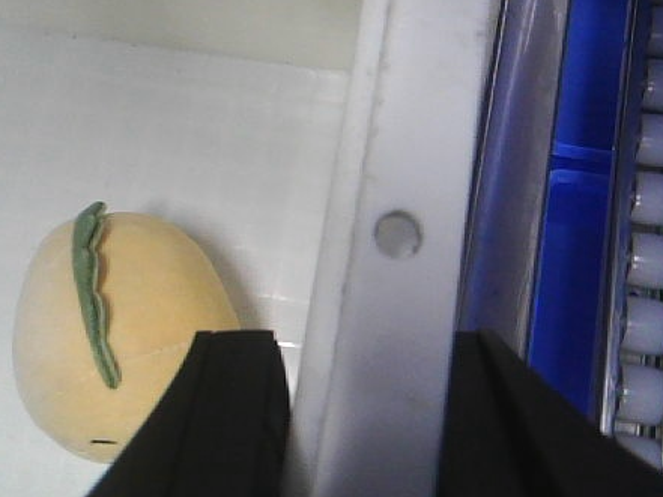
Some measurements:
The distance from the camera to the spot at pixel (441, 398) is eight centimetres.
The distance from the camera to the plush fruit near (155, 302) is twenty-six centimetres.
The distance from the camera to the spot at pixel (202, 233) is thirty-two centimetres.
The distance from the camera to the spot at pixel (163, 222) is twenty-nine centimetres.
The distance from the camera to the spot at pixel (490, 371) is nine centimetres.
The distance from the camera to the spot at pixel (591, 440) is eight centimetres.
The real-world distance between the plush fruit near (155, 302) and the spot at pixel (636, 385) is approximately twenty-four centimetres.
